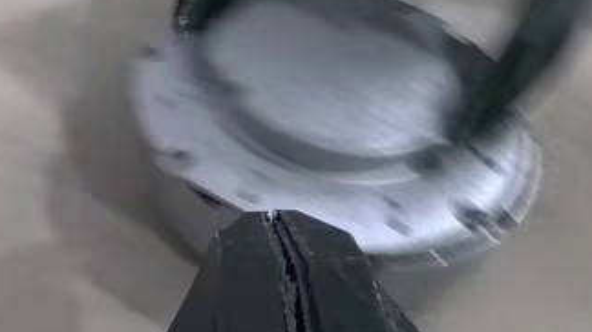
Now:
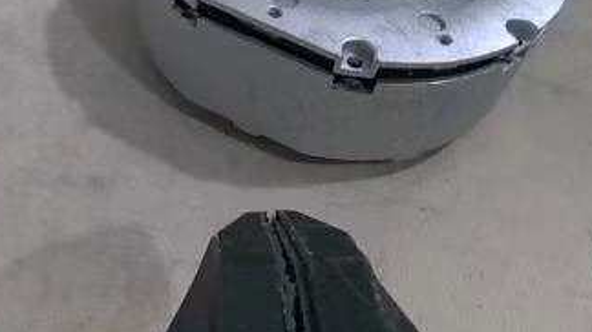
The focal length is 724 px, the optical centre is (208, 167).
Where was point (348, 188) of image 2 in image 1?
hidden
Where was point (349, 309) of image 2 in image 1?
on the gripper
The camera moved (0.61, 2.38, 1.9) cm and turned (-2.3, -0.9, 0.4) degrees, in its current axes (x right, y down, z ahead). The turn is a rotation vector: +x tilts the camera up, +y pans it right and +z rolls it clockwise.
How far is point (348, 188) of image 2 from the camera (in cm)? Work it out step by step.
Same point in image 1: hidden, so can't triangulate
Depth by eye: about 14.7 cm
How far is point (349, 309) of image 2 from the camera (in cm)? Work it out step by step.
Same point in image 1: it moves with the camera, so can't triangulate
Depth by eye: about 7.1 cm
